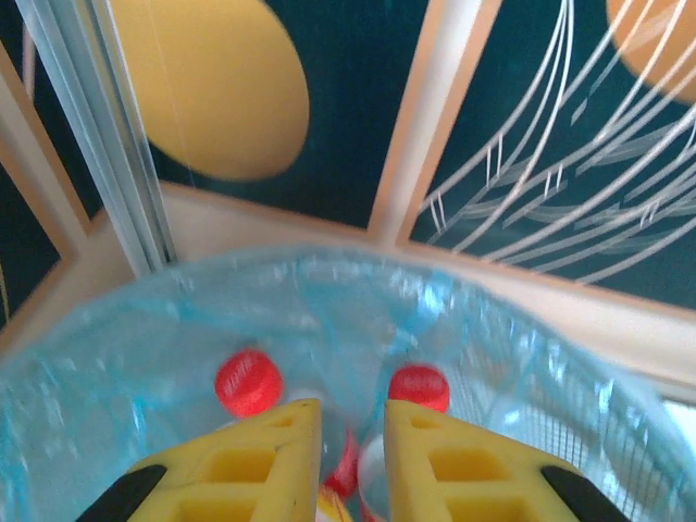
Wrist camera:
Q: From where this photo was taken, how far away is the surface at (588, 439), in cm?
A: 17.4
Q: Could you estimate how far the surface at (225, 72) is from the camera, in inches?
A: 12.8
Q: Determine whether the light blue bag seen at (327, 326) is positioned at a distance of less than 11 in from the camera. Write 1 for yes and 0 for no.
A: 1
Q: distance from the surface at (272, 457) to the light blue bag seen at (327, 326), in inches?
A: 5.6
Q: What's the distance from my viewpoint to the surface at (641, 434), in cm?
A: 15.8
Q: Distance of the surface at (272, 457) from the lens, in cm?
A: 6.8
